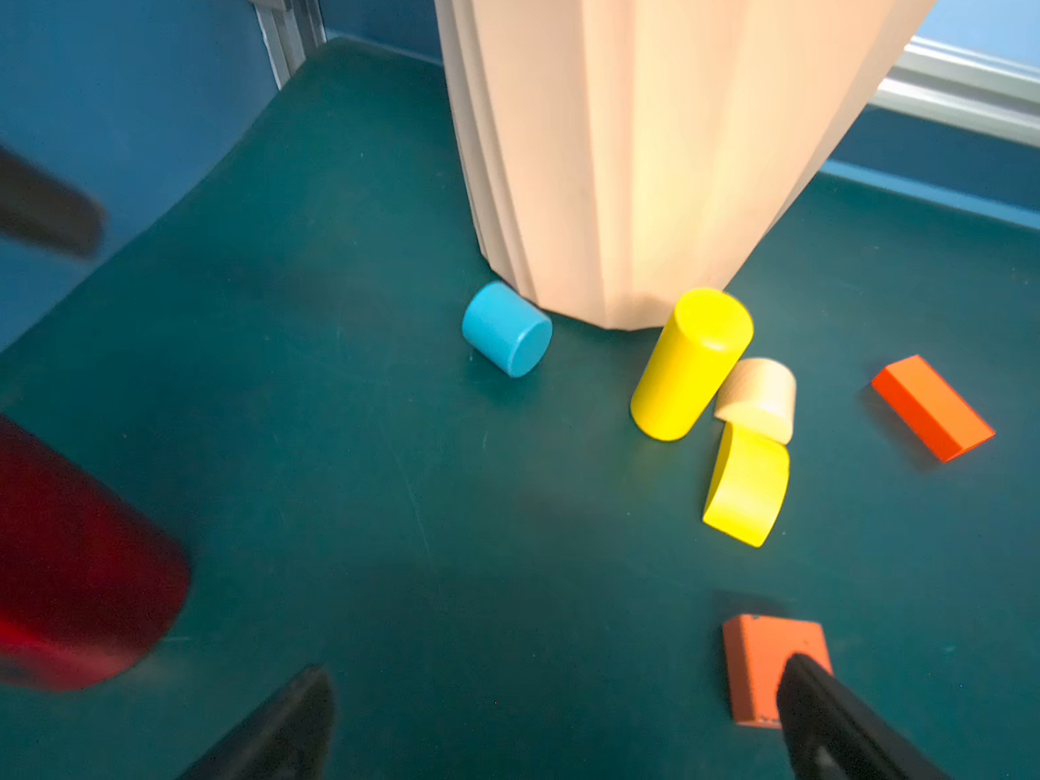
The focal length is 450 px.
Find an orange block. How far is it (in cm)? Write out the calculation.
Pixel: (951, 428)
Edges: (911, 428), (952, 388)
Apparent size = √((952 − 911)² + (428 − 388)²) = 57 px
Actual size ≈ 2.8 cm
Distance = focal length × actual size / apparent size = 450 × 2.8 / 57 = 22.1 cm
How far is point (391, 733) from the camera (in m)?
0.13
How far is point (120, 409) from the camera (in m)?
0.17
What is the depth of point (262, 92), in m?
0.32
